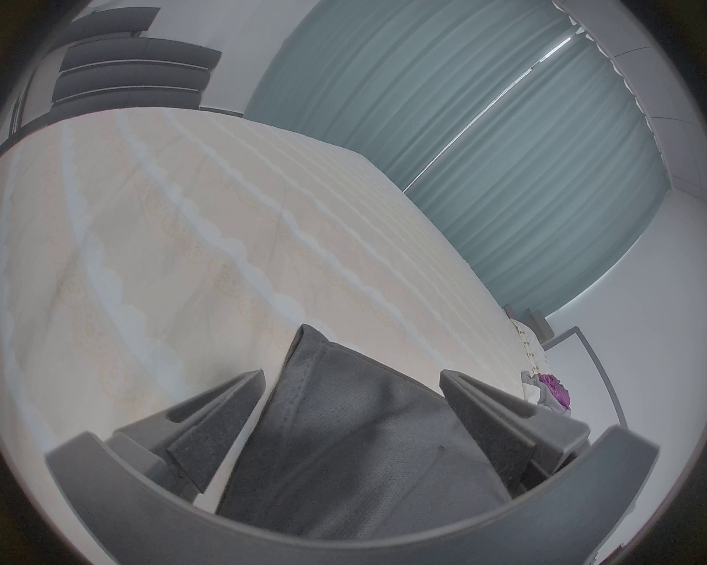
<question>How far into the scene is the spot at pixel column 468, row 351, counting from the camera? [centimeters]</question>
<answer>27.9 cm, roughly.</answer>
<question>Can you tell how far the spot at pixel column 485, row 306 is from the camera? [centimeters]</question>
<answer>Roughly 63.1 cm.</answer>
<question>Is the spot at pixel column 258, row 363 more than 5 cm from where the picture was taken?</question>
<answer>yes</answer>
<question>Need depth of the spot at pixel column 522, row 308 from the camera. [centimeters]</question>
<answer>Its depth is about 133.8 cm.</answer>
